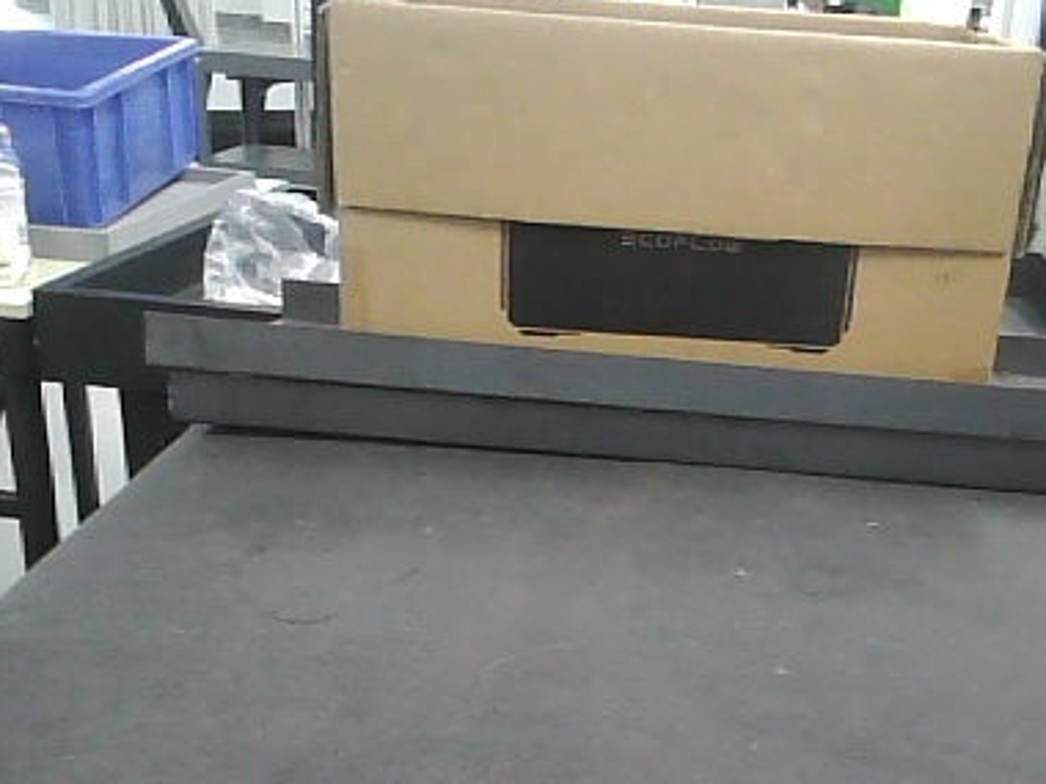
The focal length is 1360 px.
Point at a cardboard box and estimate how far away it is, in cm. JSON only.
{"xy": [590, 174], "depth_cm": 89.1}
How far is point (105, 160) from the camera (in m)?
1.516
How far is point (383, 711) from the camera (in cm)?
64.6
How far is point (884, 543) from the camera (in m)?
0.857
